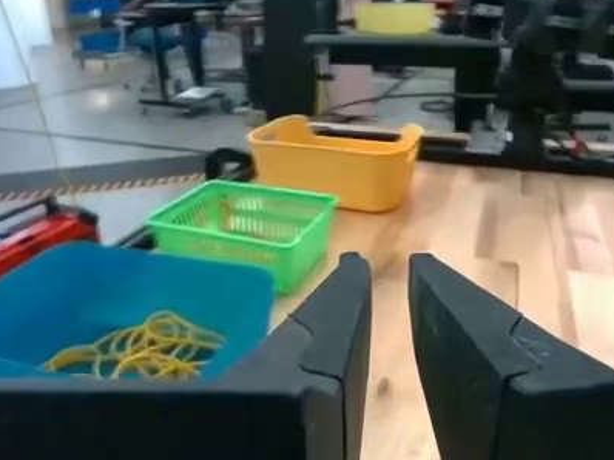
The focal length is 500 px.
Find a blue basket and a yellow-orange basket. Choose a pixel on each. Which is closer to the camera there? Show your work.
Blue basket: at (88, 289), depth ≈ 38.9 cm
Yellow-orange basket: at (357, 169), depth ≈ 56.4 cm
Depths: 38.9 < 56.4
Closer: blue basket
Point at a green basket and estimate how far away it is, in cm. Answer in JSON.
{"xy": [256, 226], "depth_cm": 52.6}
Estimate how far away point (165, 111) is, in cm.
465.0
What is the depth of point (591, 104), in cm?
103.1
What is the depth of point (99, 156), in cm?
346.5
